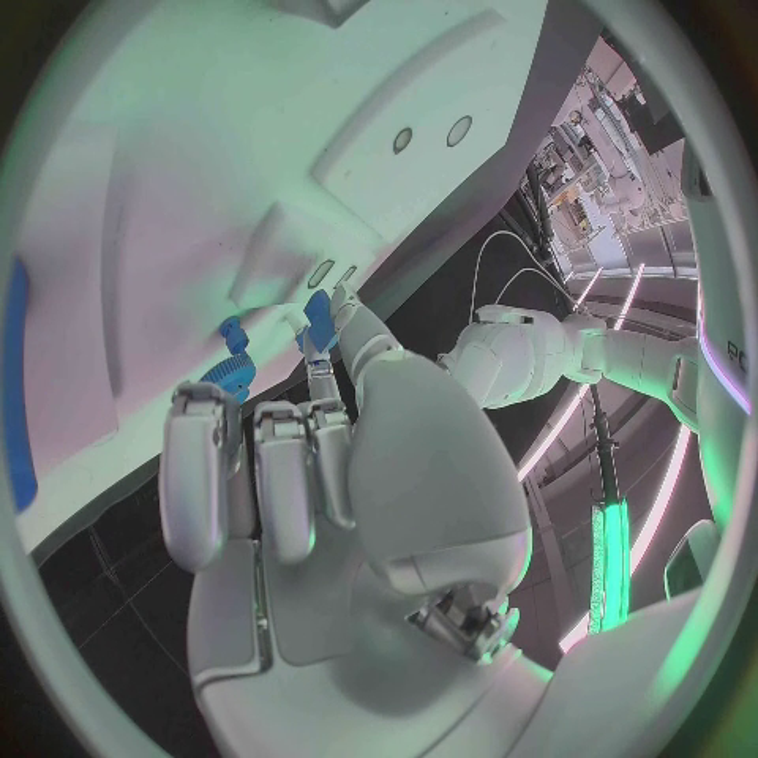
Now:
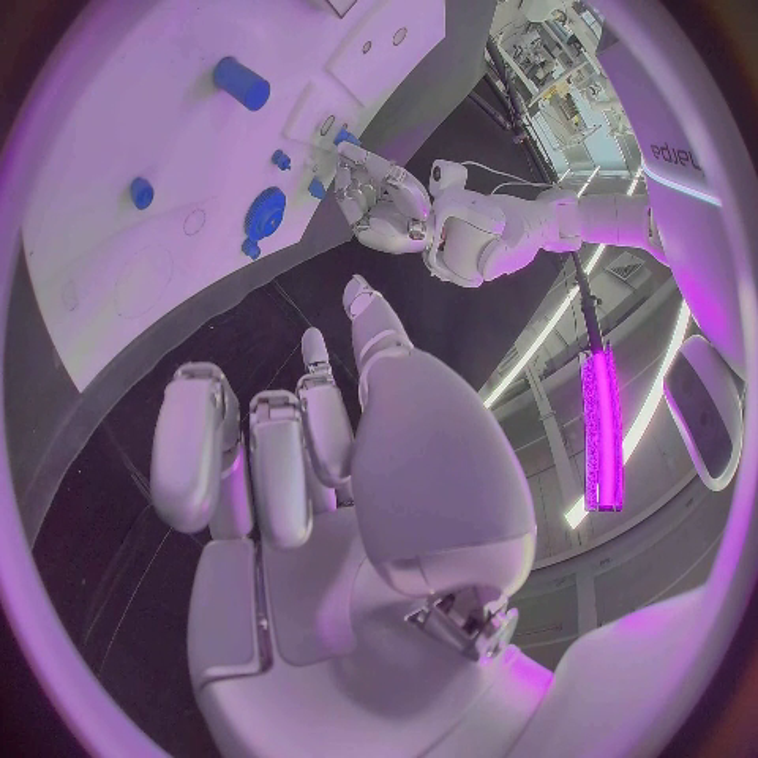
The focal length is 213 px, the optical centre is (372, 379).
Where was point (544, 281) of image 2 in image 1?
[552, 399]
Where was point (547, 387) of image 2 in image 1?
[546, 497]
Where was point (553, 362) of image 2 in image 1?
[553, 468]
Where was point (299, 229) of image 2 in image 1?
[287, 368]
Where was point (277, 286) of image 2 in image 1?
hidden
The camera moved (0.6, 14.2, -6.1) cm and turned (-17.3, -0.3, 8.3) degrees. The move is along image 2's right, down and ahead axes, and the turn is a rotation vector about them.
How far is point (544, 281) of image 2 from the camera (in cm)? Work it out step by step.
In image 1: (552, 399)
Lens distortion: too large to triangulate
Depth ≈ 114.1 cm
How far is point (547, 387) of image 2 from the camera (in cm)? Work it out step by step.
In image 1: (546, 497)
Lens distortion: too large to triangulate
Depth ≈ 246.7 cm
